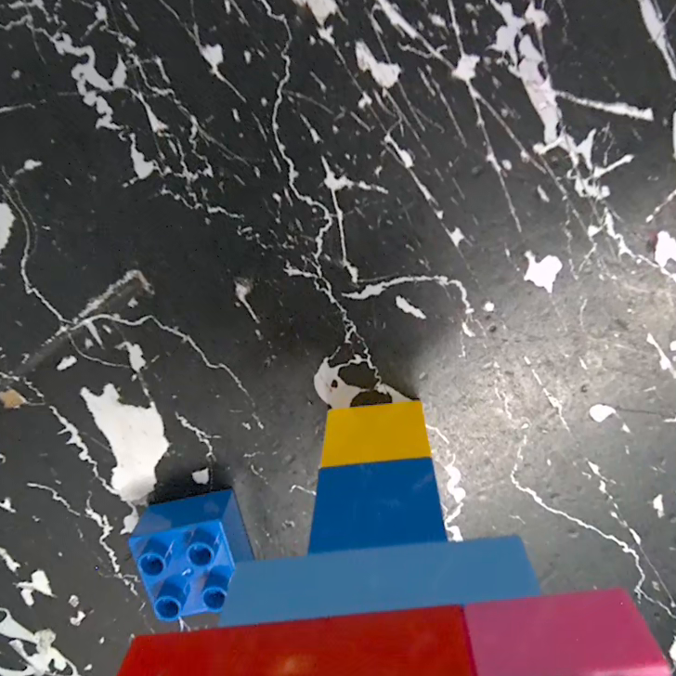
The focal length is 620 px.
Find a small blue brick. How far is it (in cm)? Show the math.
Location: (404, 577)
Edge pixels: (230, 594), (531, 565)
Apparent span = √((531 - 230)² + (594 - 565)²) = 302 px
True span ≈ 5.9 cm
Distance = focal length · true span / apparent span = 620 · 5.9 / 302 = 12.1 cm
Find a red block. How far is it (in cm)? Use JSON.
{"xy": [404, 650], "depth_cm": 10.5}
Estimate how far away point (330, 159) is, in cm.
18.3
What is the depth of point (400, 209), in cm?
18.8
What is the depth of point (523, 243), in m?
0.19
